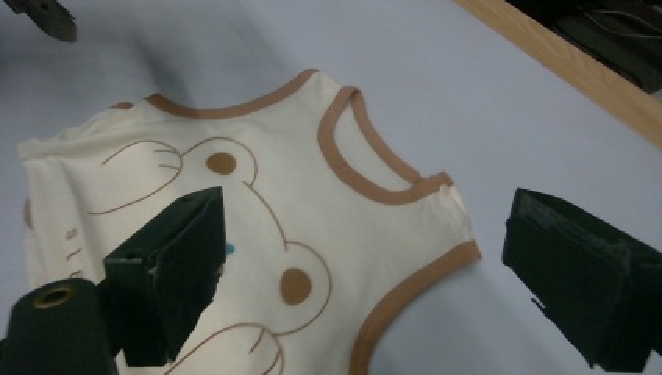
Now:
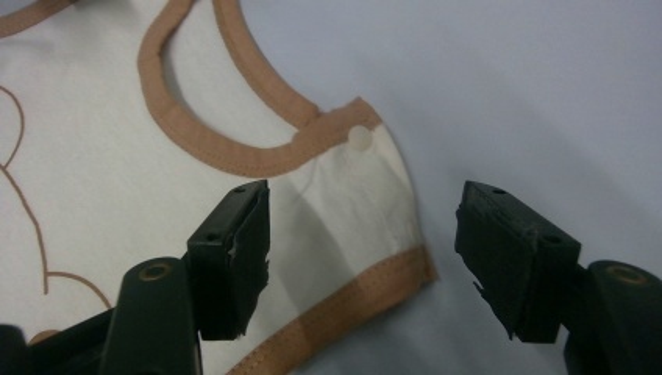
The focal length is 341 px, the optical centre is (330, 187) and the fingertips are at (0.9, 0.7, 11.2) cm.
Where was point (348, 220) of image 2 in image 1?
[442, 227]
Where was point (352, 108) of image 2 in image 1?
[440, 176]
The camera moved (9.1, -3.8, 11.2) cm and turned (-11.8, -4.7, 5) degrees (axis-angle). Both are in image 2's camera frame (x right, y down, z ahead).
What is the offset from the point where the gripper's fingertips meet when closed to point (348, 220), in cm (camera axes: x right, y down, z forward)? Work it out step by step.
Match in image 1: (442, 227)
Lens distortion: small
With the camera's turn undone = (442, 227) rotated by (11.8, 4.7, -5) degrees = (474, 145)
Shift in x = 474 - 348 = 126 px
Pixels from centre = 474 - 330 = 144 px
Depth = (focal length * move right - pixels from centre * move ahead) / shift = (341 * 9.1 - 144 * 11.2) / 126 = (3103.1 - 1612.8) / 126 = 1490.3 / 126 = 11.8 cm
Right of the camera = (x - centre x) * depth / focal length = (348 - 330) * 11.8 / 341 = 0.6 cm
Down from the camera = (y - centre y) * depth / focal length = (220 - 187) * 11.8 / 341 = 1.1 cm
From the fingertips = (right, down, depth) - fingertips = (0.6, 1.1, 11.8) - (0.9, 0.7, 11.2) = (-0.3, 0.4, 0.6) cm
Between the fingers? yes
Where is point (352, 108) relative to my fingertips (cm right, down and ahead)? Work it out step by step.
Match in image 1: (440, 176)
Lens distortion: small
With the camera's turn undone = (440, 176) rotated by (11.8, 4.7, -5) degrees = (471, 91)
Shift in x = 471 - 352 = 119 px
Pixels from centre = 471 - 330 = 141 px
Depth = (focal length * move right - pixels from centre * move ahead) / shift = (341 * 9.1 - 141 * 11.2) / 119 = (3103.1 - 1579.2) / 119 = 1523.9 / 119 = 12.8 cm
Right of the camera = (x - centre x) * depth / focal length = (352 - 330) * 12.8 / 341 = 0.8 cm
Down from the camera = (y - centre y) * depth / focal length = (108 - 187) * 12.8 / 341 = -3.0 cm
From the fingertips = (right, down, depth) - fingertips = (0.8, -3.0, 12.8) - (0.9, 0.7, 11.2) = (-0.1, -3.7, 1.6) cm
Between the fingers? no
